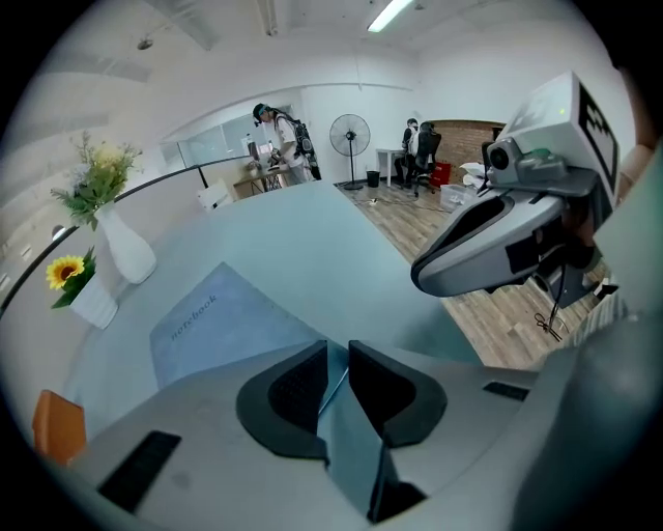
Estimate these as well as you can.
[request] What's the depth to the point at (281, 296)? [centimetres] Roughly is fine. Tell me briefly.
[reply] The camera is 16 cm from the point at (281, 296).
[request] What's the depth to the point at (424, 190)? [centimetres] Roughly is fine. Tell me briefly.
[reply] The camera is 270 cm from the point at (424, 190).
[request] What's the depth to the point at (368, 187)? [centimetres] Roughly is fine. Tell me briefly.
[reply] The camera is 306 cm from the point at (368, 187).
